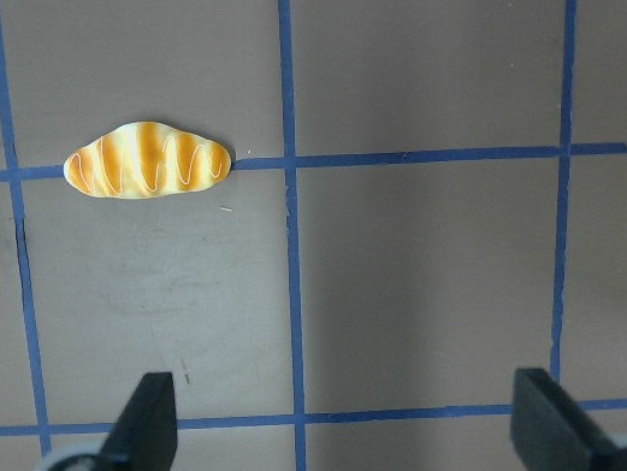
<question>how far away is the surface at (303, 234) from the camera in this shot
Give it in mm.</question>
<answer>492 mm</answer>
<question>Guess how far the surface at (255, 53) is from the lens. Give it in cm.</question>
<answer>46.6 cm</answer>
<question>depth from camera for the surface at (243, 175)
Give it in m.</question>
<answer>0.482 m</answer>
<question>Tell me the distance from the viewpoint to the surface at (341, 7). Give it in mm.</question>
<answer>463 mm</answer>
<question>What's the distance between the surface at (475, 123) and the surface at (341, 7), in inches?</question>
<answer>5.8 in</answer>
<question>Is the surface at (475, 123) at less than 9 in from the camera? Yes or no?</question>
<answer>no</answer>
